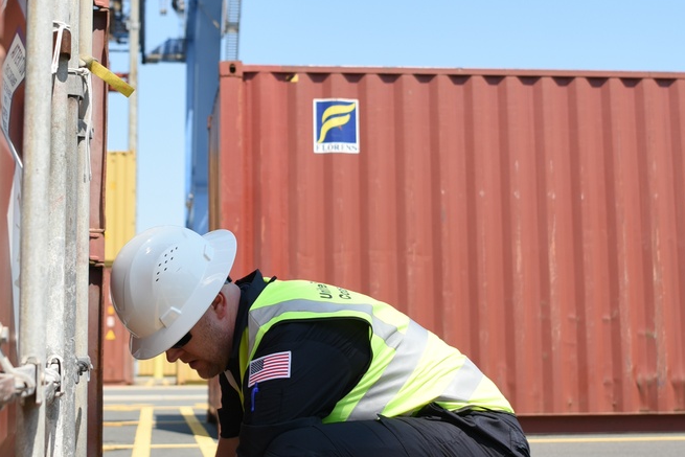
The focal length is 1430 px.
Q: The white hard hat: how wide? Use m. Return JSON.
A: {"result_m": 0.27}
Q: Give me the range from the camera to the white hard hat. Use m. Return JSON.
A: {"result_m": 2.84}
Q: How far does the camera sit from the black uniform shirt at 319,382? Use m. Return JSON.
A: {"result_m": 2.82}
